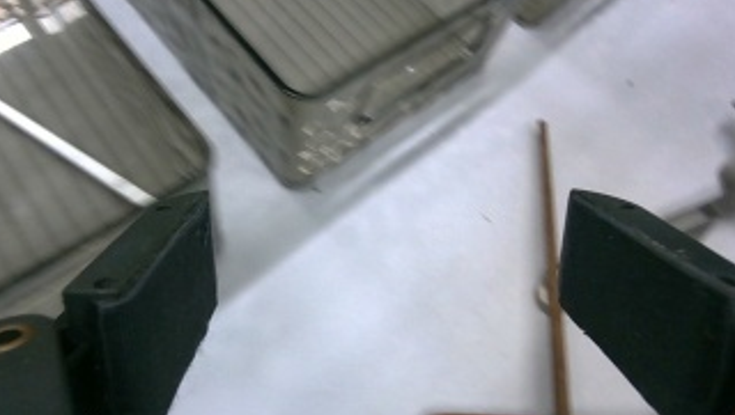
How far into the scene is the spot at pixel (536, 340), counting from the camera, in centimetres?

23.6 cm

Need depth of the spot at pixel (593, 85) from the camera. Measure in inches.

12.2 in

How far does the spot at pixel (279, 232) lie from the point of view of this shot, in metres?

0.234 m

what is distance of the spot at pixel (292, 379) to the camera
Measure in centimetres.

21.0 cm

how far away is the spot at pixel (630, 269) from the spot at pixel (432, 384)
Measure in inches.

6.1 in

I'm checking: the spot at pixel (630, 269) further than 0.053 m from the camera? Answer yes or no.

Yes

